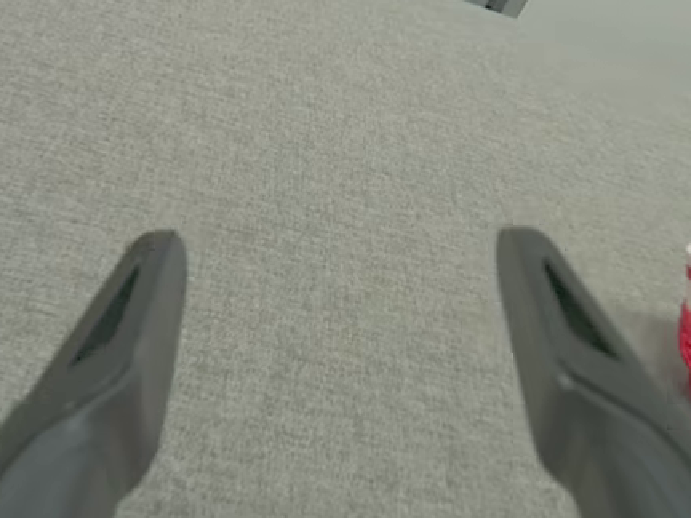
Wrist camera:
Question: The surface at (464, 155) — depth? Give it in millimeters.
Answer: The surface at (464, 155) is at a depth of 286 mm.

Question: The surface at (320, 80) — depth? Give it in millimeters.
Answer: The surface at (320, 80) is at a depth of 289 mm.

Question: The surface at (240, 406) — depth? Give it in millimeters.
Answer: The surface at (240, 406) is at a depth of 179 mm.

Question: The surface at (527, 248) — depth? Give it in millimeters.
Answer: The surface at (527, 248) is at a depth of 100 mm.

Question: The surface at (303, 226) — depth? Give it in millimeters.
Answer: The surface at (303, 226) is at a depth of 226 mm.

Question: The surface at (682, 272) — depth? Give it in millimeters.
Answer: The surface at (682, 272) is at a depth of 281 mm.

